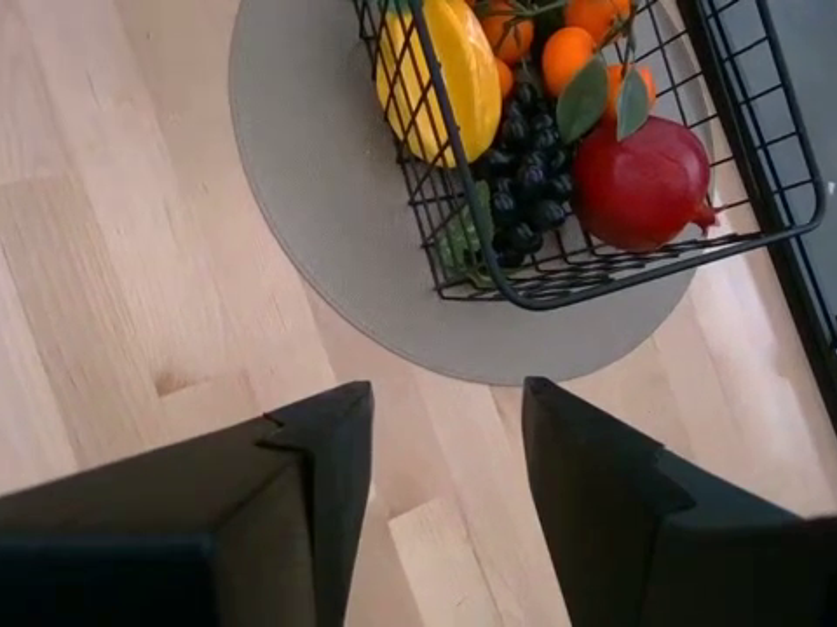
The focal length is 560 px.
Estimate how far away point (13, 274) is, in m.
0.28
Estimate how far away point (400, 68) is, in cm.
31.0
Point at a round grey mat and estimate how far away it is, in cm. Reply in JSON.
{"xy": [304, 192], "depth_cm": 33.8}
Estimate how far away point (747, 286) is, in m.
0.46
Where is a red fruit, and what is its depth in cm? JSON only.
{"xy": [642, 183], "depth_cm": 32.8}
